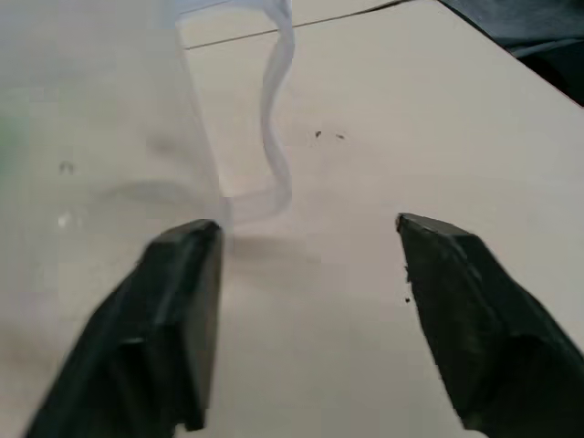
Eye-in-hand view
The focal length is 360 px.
Seen from the camera, the surface at 471,283 lies at a depth of 6.5 centimetres.
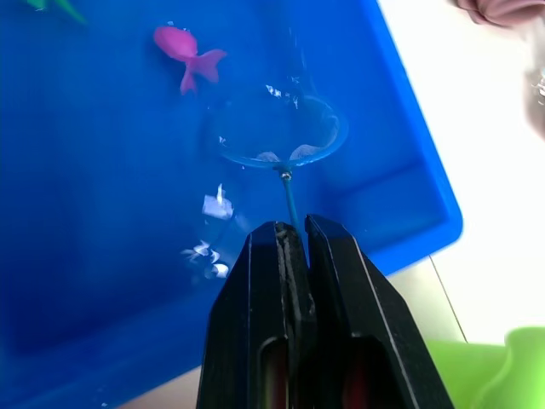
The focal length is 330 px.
Seen from the camera, the surface at 341,279 lies at a depth of 6.4 centimetres.
